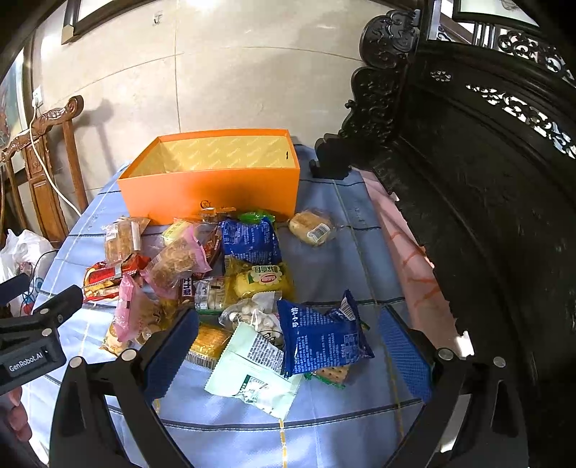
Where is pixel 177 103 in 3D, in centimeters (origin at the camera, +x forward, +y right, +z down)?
(41.7, -27.7, -35.0)

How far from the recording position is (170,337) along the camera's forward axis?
7.5cm

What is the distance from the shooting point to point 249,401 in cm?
17.9

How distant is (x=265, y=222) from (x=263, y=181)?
7.1 centimetres

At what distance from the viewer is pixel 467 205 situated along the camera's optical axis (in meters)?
0.255

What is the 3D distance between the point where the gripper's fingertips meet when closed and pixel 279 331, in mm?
109

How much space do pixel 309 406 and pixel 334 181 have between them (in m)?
0.465

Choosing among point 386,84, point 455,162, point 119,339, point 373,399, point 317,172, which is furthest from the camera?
point 317,172

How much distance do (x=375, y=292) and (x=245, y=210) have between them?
0.240 meters

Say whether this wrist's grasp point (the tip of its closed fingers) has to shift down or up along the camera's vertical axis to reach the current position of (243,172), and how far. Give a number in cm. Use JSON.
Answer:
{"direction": "up", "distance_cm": 14.1}

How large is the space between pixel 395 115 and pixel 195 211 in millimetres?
467

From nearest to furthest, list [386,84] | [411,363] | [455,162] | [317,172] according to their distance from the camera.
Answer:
1. [411,363]
2. [455,162]
3. [386,84]
4. [317,172]

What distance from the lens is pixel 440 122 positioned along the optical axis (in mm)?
286

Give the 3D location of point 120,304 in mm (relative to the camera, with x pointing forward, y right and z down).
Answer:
(174, -175, 61)

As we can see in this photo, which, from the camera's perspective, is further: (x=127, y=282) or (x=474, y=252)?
(x=474, y=252)

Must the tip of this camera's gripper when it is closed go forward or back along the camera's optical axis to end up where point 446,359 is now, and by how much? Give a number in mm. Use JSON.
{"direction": "back", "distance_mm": 72}

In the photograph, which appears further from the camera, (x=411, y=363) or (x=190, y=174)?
(x=190, y=174)

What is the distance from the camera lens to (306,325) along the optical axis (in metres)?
0.218

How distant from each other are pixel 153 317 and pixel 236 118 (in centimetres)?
47.3

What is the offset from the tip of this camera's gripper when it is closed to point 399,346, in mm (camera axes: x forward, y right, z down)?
(-48, 47, 8)

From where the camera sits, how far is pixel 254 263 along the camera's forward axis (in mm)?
277

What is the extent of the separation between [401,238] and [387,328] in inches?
13.72

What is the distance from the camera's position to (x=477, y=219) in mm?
236

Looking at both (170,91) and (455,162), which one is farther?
(170,91)

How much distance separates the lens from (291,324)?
8.77 inches

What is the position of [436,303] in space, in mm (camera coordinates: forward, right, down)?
(298, 243, 96)

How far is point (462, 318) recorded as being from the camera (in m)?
0.219
